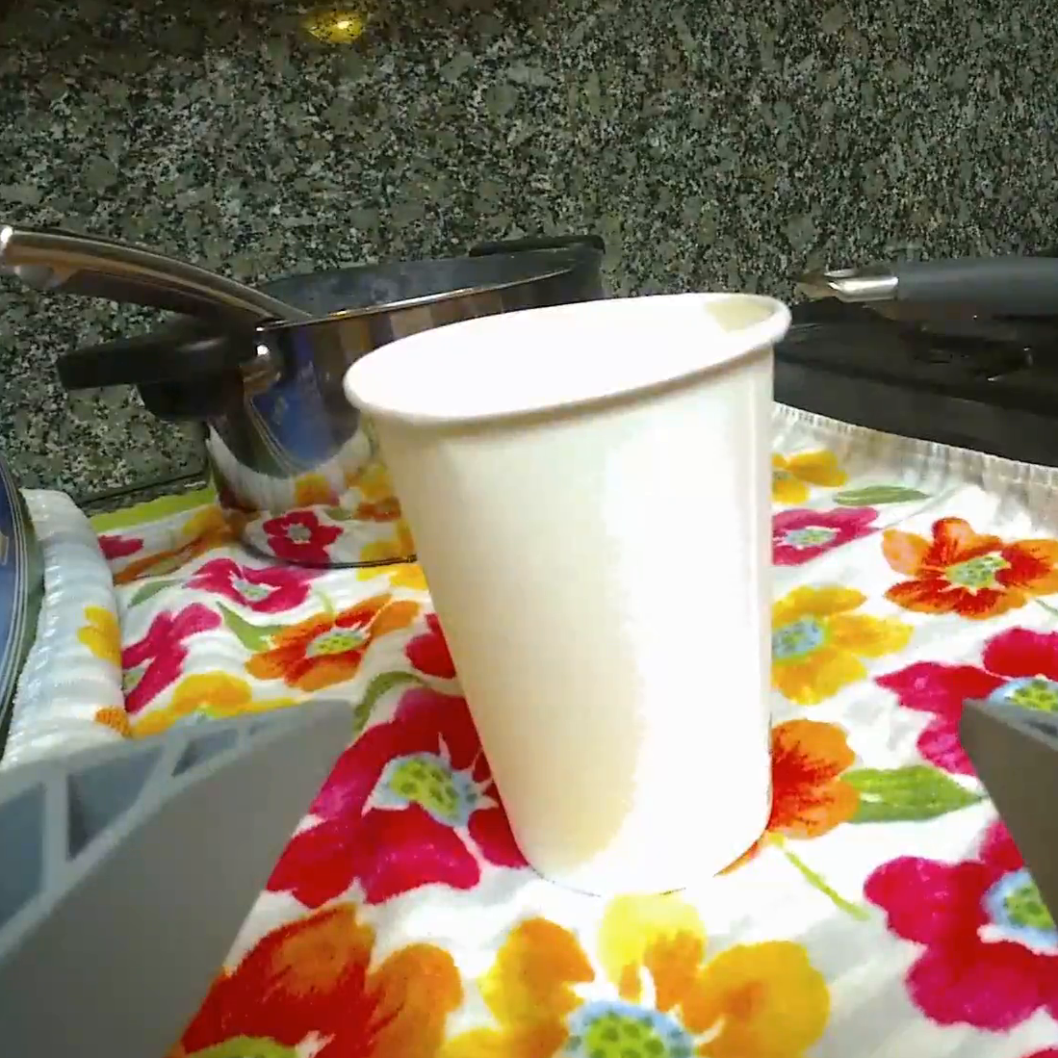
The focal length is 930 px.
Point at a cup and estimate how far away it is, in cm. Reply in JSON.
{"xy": [580, 454], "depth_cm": 14.3}
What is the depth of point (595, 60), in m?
0.642
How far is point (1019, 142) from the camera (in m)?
0.840
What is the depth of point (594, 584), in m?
0.153
